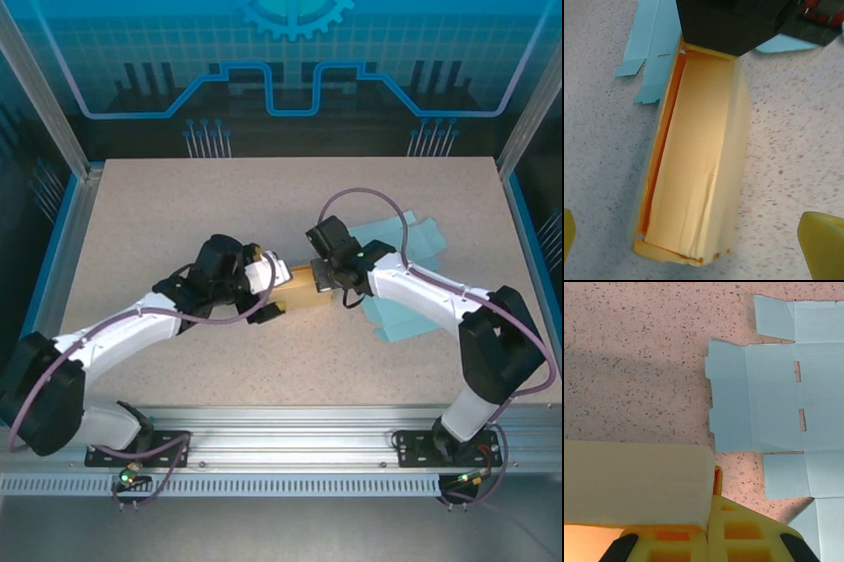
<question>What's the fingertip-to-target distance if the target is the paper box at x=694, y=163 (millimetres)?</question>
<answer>51 mm</answer>
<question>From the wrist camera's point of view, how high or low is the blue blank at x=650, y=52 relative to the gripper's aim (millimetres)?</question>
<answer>up 35 mm</answer>
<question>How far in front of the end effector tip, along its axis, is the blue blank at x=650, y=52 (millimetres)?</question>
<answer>289 mm</answer>
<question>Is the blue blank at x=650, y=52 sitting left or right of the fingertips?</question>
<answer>left</answer>
